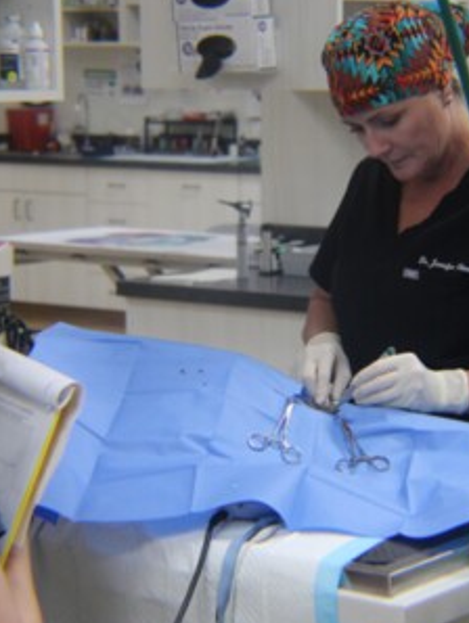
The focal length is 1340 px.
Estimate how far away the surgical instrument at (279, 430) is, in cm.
176.1
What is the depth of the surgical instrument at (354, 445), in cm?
173.7
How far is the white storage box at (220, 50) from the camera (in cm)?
334.2
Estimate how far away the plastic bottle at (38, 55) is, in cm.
298.0
